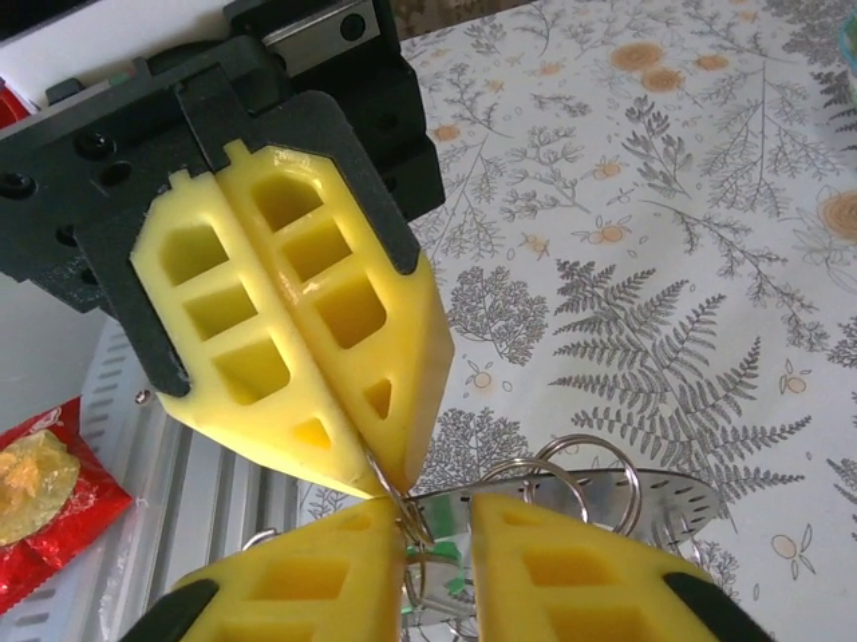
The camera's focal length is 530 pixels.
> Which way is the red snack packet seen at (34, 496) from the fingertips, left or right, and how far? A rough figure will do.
20 cm left to line up with the red snack packet seen at (34, 496).
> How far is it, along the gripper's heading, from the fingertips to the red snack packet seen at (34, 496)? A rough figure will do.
13 cm or so.
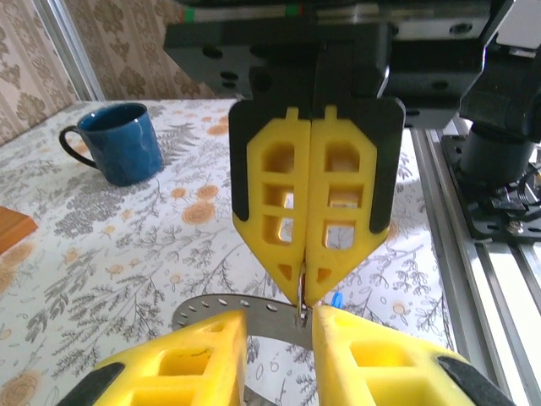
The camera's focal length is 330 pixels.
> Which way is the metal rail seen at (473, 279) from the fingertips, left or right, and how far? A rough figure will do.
17 cm right to line up with the metal rail seen at (473, 279).
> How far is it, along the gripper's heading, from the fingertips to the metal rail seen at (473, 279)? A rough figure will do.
16 cm or so.
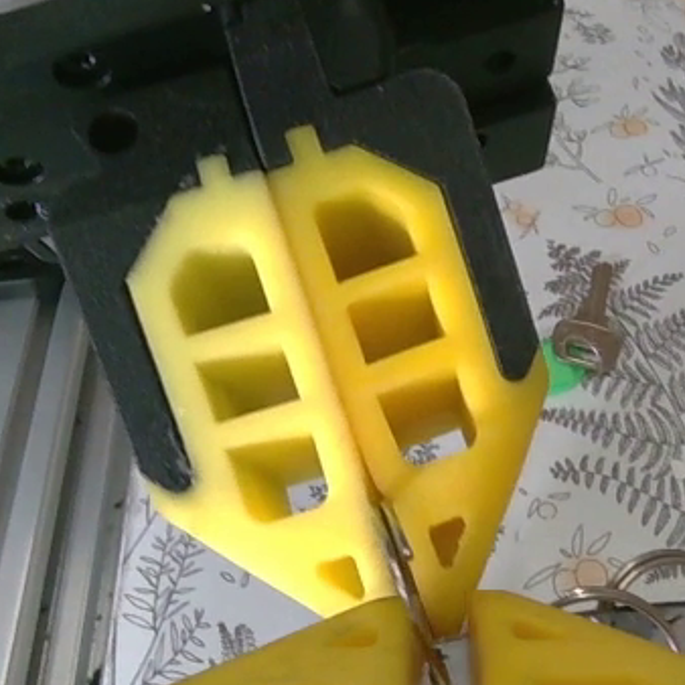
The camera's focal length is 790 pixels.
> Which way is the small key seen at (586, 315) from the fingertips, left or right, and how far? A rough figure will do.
6 cm right to line up with the small key seen at (586, 315).
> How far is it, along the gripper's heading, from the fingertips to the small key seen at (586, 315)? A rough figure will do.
20 cm or so.
